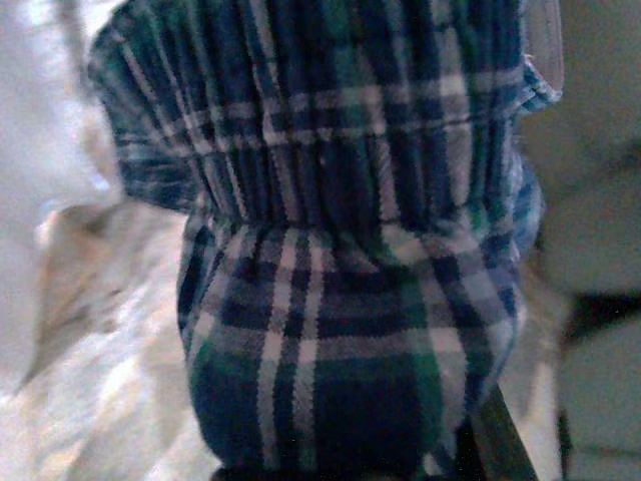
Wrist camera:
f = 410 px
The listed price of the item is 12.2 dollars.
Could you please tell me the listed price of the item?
12.2 dollars
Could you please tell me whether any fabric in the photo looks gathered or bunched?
Yes, there is fabric that looks gathered in the photo.
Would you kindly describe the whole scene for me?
A piece of plaid fabric in blue, green and white fills the middle of the view, with a gathered band running across it. Behind it is a blurry background with pale, whitish areas on the left and plain grey-beige surfaces on the right. Dark shapes are partly visible at the bottom edge.
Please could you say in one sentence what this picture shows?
The picture shows a close view of a gathered plaid cloth item in dark blue, green and white against a blurry, pale background.
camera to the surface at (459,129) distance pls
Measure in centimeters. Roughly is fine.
6 cm
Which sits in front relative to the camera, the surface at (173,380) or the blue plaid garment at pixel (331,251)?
the blue plaid garment at pixel (331,251)
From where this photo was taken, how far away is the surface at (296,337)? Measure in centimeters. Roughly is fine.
6 cm
